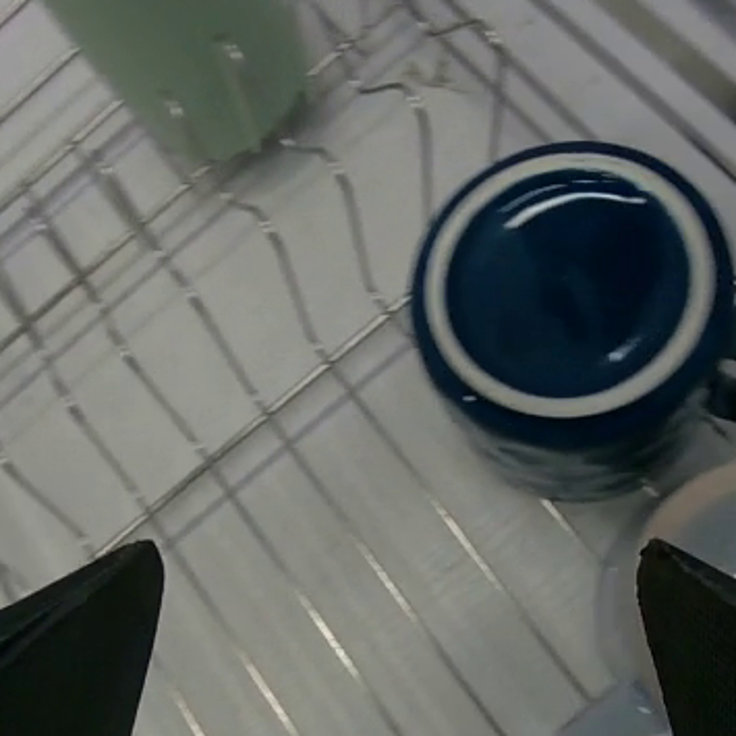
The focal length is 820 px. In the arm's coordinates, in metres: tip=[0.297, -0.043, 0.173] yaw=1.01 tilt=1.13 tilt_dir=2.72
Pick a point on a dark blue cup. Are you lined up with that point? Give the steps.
Dark blue cup: pixel (581, 320)
Where the gripper would land if it went straight down: (522, 600)
Offset right in the image ≈ 0.034 m
Offset up in the image ≈ 0.061 m
Image right, in the arm's axes = (cos(yaw), sin(yaw)) = (cos(1.01), sin(1.01)) = (0.532, 0.847)
Image up, in the arm's axes = (-sin(yaw), cos(yaw)) = (-0.847, 0.532)
Move = offset right × image right + offset up × image up = 0.034 × (0.532, 0.847) + 0.061 × (-0.847, 0.532) = (-0.034, 0.061) m
New position = tip + move = (0.297, -0.043) + (-0.034, 0.061) = (0.263, 0.018) m
Distance to move = √((-0.034)² + 0.061²) = 0.070 m
Lined up (within 0.02 m)? 0.070 ≥ 0.02, so no
